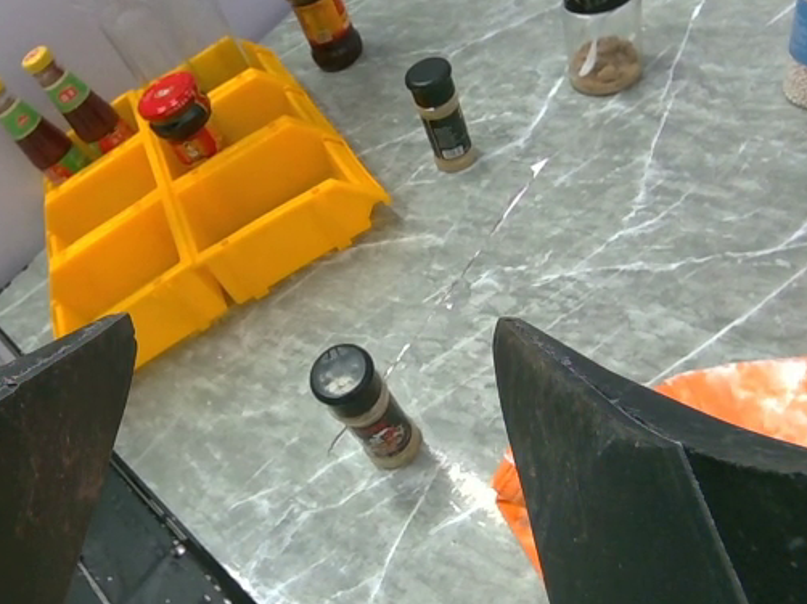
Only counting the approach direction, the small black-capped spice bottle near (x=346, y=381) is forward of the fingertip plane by 10 centimetres.
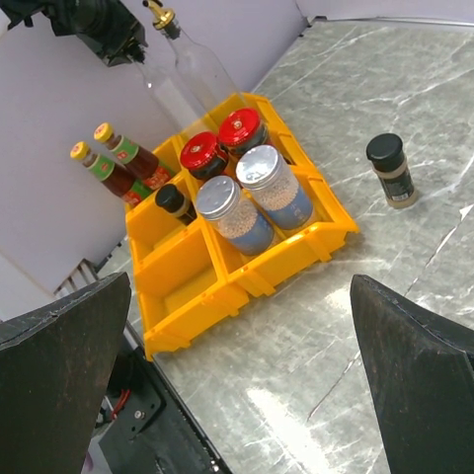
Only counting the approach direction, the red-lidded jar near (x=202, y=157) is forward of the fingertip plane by 35 centimetres.
